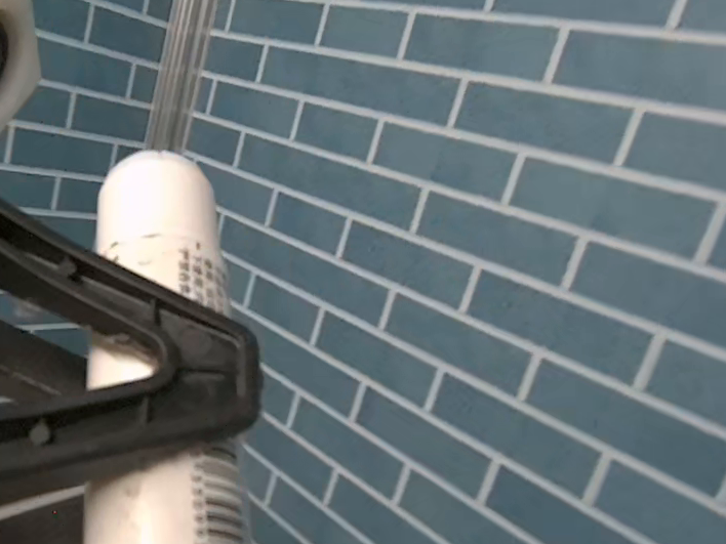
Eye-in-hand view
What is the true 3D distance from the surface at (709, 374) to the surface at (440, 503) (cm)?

20.6 cm.

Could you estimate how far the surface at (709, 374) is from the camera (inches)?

19.5 in.

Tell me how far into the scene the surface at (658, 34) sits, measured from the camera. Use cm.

51.8 cm.

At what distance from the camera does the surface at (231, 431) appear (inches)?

3.8 in.

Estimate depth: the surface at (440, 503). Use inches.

23.2 in.

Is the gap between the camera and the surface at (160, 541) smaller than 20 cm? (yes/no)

Yes.

